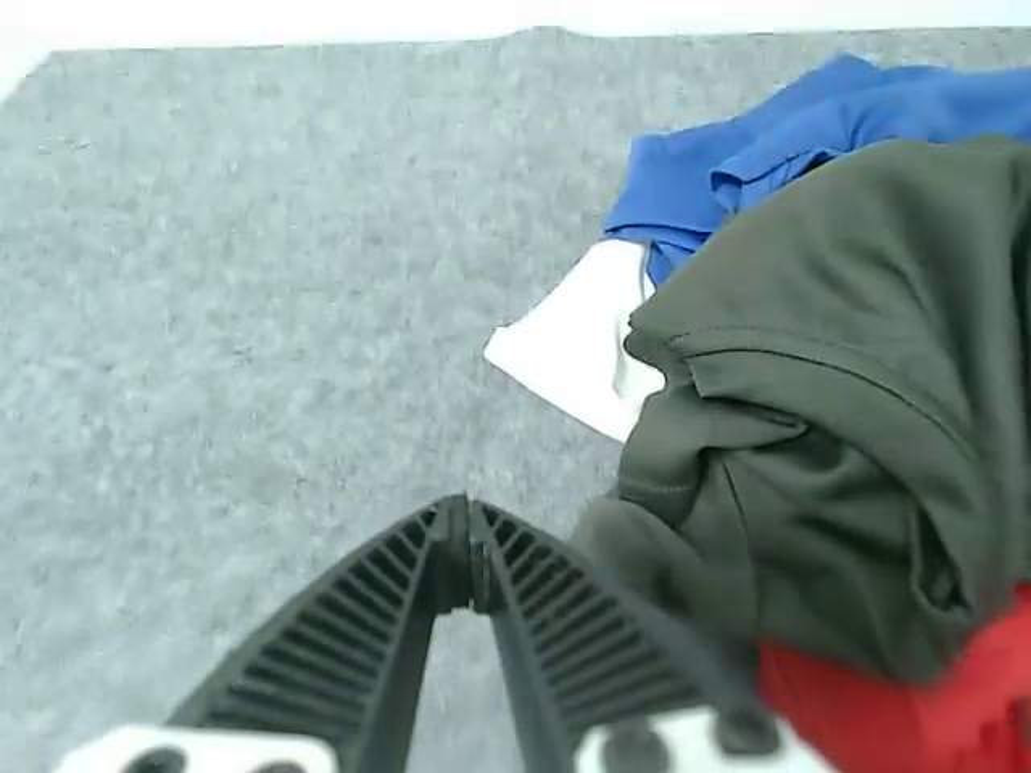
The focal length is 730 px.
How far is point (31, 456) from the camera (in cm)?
32.2
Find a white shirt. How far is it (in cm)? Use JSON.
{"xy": [577, 348], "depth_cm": 31.8}
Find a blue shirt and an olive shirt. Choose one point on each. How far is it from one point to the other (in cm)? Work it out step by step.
Blue shirt: at (806, 137), depth ≈ 27.8 cm
Olive shirt: at (838, 388), depth ≈ 21.2 cm
Gap across the image ≈ 9.7 cm
Depth gap = 27.8 − 21.2 = 6.6 cm
Straight-line distance = √(gap across the image² + depth gap²) = √(9.7² + 6.6²) = 11.7 cm
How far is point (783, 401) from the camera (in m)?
0.220
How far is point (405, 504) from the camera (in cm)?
28.6
